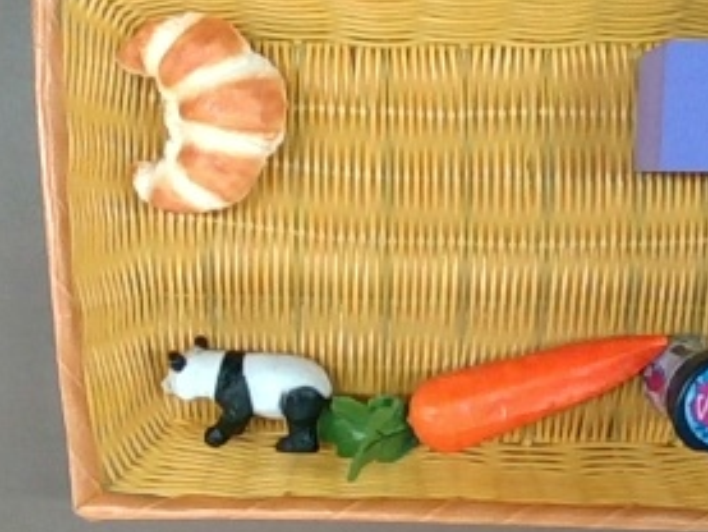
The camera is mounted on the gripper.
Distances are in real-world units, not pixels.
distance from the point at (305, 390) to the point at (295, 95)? approximately 6.2 in
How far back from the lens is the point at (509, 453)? approximately 21.0 in
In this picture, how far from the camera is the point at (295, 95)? approximately 21.3 in
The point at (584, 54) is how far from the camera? approximately 20.8 in
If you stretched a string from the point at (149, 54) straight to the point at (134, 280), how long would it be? approximately 4.7 in
